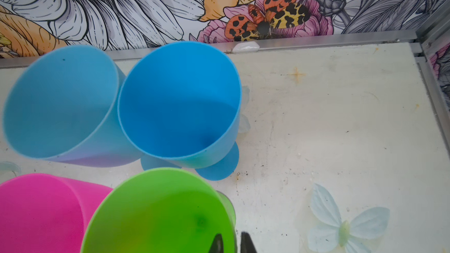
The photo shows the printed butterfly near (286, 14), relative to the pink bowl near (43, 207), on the right.
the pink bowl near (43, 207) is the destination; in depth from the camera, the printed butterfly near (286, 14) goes closer
